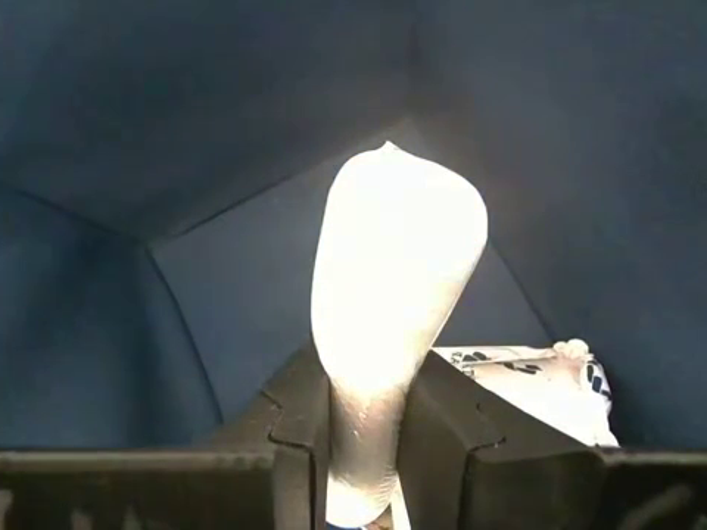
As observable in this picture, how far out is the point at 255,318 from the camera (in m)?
0.299

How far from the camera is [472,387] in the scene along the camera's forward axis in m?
0.078

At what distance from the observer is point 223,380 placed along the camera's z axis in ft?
0.964

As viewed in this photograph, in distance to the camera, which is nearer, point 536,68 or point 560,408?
point 536,68

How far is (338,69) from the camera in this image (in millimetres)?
250

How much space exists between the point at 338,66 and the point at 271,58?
0.040 meters

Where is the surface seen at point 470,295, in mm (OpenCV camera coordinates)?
(67, 18, 285)

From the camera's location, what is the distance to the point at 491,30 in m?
0.193

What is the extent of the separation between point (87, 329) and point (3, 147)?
0.092 metres

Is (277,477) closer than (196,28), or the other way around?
(277,477)

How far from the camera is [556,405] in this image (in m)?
0.218

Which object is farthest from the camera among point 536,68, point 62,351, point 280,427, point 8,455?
point 62,351

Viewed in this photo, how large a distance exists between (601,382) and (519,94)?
0.135 metres

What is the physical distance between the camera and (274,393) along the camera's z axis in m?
0.073

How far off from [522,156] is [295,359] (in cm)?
16.8

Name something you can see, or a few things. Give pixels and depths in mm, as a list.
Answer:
- navy wall [16,252]: 205 mm

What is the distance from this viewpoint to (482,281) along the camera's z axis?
285 millimetres

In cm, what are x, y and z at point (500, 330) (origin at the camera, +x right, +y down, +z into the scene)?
(8.1, 3.7, 27.8)
